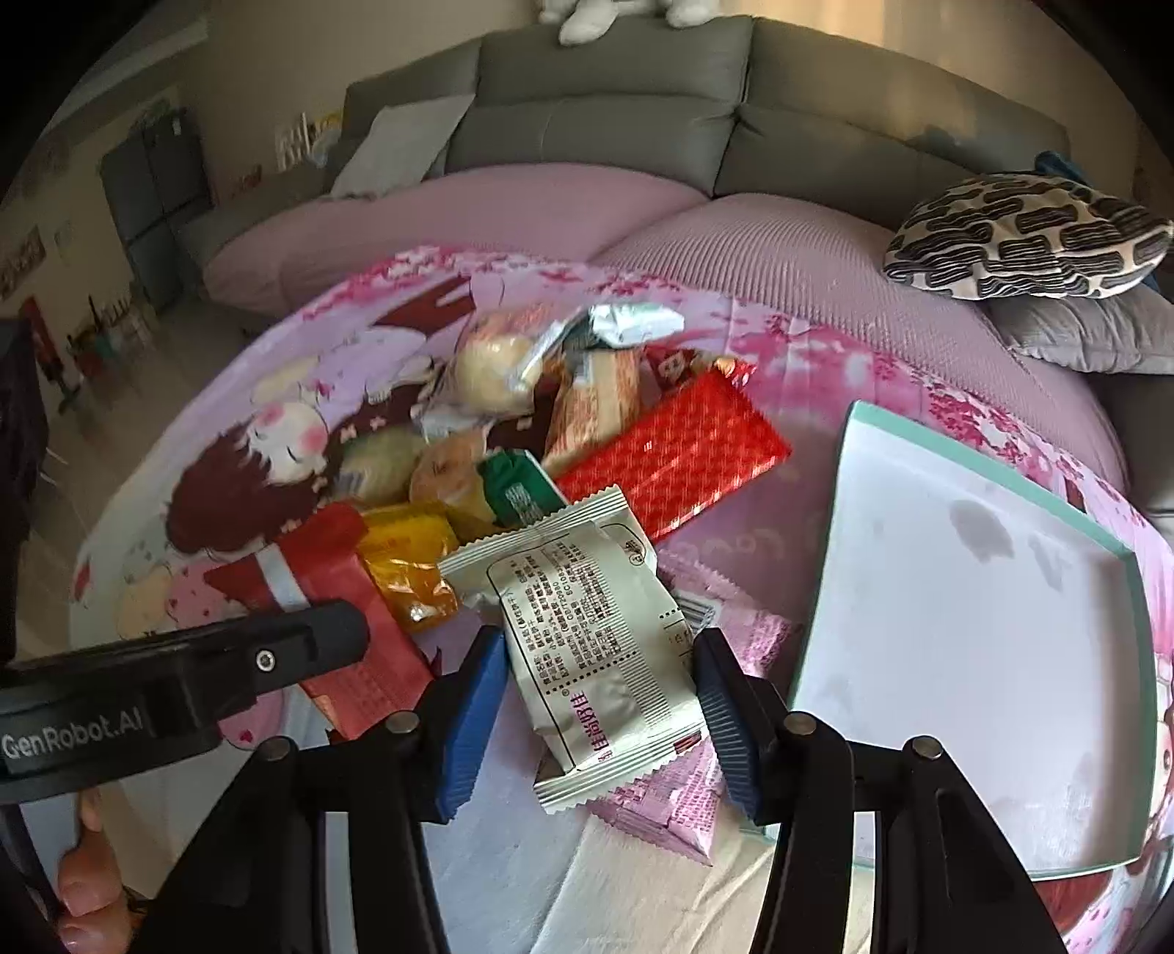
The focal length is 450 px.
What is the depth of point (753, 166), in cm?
66.1
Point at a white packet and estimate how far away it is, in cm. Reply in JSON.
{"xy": [601, 641], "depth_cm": 11.5}
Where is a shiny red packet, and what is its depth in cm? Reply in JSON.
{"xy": [703, 442], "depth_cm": 19.9}
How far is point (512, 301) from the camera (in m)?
0.35
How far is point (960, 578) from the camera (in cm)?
18.5
